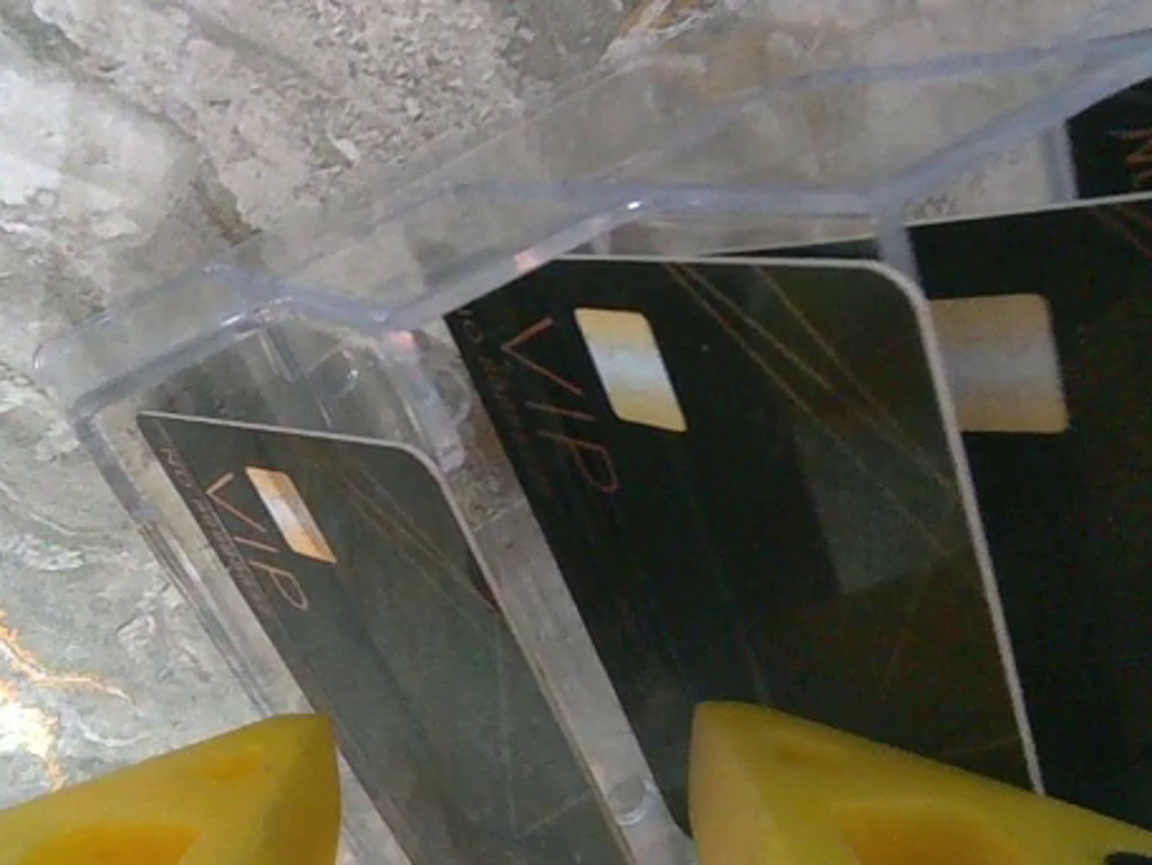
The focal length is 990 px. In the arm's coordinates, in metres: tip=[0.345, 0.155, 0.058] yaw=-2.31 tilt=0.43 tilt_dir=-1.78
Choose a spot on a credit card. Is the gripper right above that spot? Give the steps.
Credit card: at (376, 634)
Where the gripper would land: (487, 712)
Gap right in the picture ≈ -0.010 m
Gap up in the picture ≈ 0.008 m
Picture right, in the arm's axes = (cos(yaw), sin(yaw)) = (cos(-2.31), sin(-2.31)) = (-0.674, -0.739)
Picture up, in the arm's axes = (-sin(yaw), cos(yaw)) = (0.739, -0.674)
Move = gap right × picture right + gap up × picture up = -0.010 × (-0.674, -0.739) + 0.008 × (0.739, -0.674) = (0.013, 0.002) m
New position = tip + move = (0.345, 0.155) + (0.013, 0.002) = (0.358, 0.157) m
Length of the move = √(0.013² + 0.002²) = 0.013 m
Lined up (within 0.02 m)? 0.013 < 0.02, so yes
